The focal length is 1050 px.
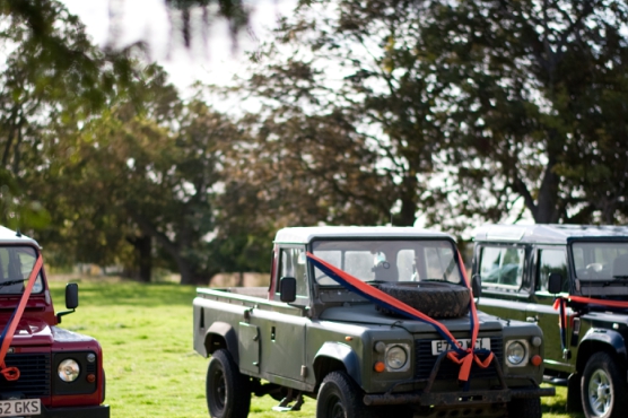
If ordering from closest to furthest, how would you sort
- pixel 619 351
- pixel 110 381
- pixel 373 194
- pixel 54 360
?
pixel 54 360, pixel 619 351, pixel 110 381, pixel 373 194

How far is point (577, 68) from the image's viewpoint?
26024 mm

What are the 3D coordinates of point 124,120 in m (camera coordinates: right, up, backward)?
(-7.88, 3.69, -43.99)

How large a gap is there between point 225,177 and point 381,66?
30.9ft

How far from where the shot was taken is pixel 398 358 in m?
8.76

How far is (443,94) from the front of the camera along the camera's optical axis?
2727 centimetres

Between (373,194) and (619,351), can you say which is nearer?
(619,351)

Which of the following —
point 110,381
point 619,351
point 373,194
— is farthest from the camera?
point 373,194

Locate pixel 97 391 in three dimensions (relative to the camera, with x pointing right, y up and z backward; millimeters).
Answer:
(-1690, -1424, -8167)

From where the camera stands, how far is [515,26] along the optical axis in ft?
85.7

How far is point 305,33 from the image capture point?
29224 millimetres

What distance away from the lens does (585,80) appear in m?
26.1

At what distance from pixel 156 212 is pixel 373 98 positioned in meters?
28.0

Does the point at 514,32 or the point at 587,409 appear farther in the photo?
the point at 514,32

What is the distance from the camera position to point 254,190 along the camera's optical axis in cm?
3318

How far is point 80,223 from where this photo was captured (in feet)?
175

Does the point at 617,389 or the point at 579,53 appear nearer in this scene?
the point at 617,389

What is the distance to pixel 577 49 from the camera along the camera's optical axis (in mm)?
26153

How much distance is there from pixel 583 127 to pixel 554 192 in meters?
2.53

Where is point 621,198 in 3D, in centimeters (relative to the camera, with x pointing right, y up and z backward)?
(731, 25, -2520)

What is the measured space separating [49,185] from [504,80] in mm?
25336

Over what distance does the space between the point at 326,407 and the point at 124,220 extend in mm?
47673

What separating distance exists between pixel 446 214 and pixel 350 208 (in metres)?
3.05
